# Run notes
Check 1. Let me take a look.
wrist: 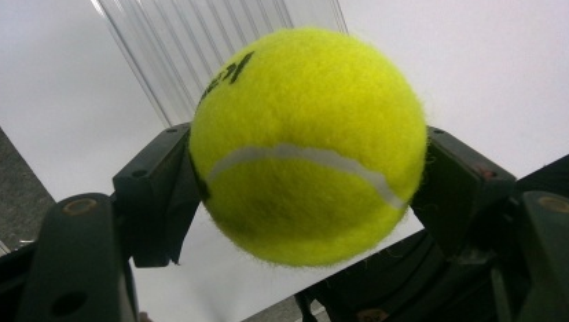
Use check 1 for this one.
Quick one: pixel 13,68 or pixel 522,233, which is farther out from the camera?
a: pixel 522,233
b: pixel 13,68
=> b
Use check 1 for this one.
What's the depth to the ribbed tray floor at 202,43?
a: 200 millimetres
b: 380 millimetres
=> a
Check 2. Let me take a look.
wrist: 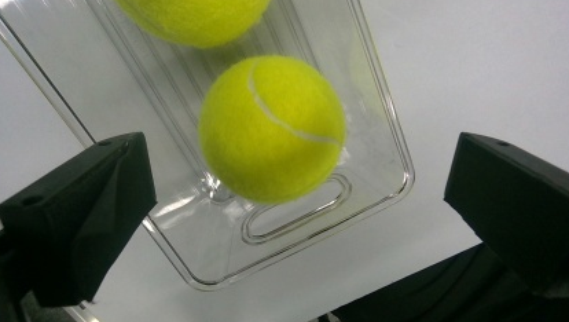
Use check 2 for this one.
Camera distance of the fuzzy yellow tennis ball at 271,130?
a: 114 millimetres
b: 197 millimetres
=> a
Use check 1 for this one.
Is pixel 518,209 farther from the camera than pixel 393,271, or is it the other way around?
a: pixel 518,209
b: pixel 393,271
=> b
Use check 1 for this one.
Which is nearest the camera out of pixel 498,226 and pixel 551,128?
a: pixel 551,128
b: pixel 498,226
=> b
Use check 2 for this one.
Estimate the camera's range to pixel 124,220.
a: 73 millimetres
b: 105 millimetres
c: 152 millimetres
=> a
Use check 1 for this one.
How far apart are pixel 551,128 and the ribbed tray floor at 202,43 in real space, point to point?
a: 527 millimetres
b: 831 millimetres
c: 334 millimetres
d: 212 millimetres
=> c
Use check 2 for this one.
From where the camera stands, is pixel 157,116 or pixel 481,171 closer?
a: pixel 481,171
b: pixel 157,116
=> a
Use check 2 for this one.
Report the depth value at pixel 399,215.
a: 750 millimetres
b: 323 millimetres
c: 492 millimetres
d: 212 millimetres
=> d
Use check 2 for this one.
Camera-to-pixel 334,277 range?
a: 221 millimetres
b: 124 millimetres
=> a
